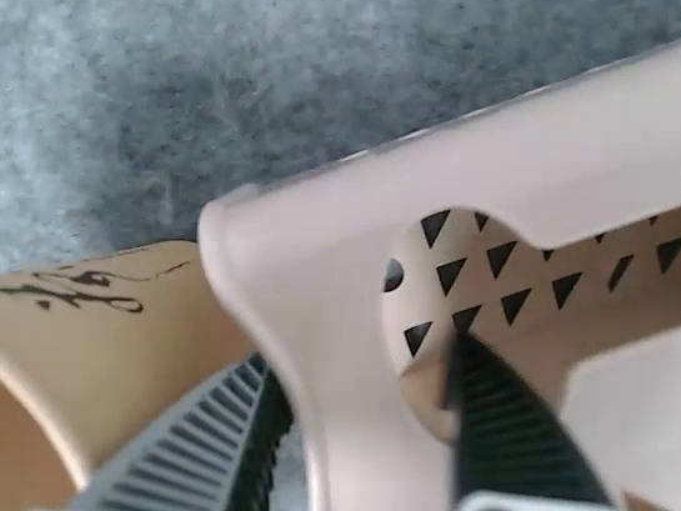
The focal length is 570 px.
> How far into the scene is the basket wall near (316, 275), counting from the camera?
~9.9 centimeters.
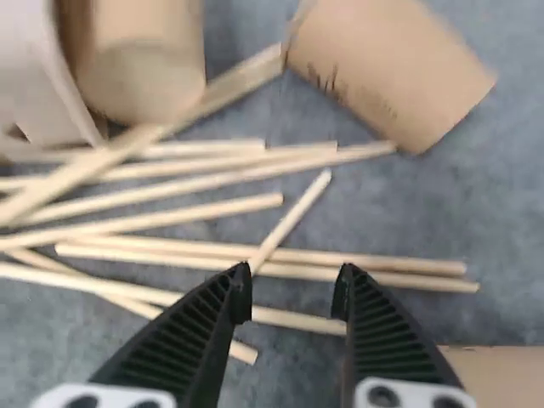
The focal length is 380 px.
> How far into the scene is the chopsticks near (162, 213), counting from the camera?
~18.1 centimeters.
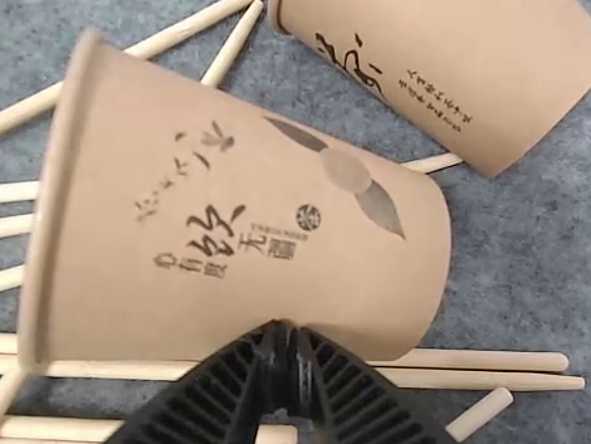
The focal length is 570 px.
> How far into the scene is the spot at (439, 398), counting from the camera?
~16.7 centimeters.
